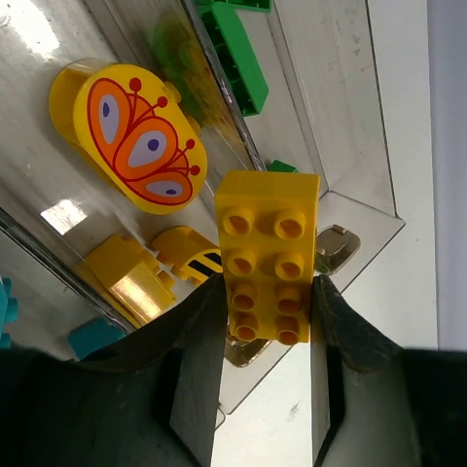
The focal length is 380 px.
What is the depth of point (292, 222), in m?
0.118
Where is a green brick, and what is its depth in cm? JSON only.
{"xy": [234, 59], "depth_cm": 15.3}
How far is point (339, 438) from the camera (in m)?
0.068
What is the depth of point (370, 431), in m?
0.053
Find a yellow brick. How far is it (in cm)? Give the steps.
Location: (268, 254)
Edge pixels: (221, 255), (315, 259)
Size in the image = √((315 - 221)² + (259 - 255)²) = 94 px
True size ≈ 3.1 cm
Distance = focal length · true size / size in the image = 380 · 3.1 / 94 = 12.5 cm
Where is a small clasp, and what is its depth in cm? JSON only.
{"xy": [336, 245], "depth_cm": 25.3}
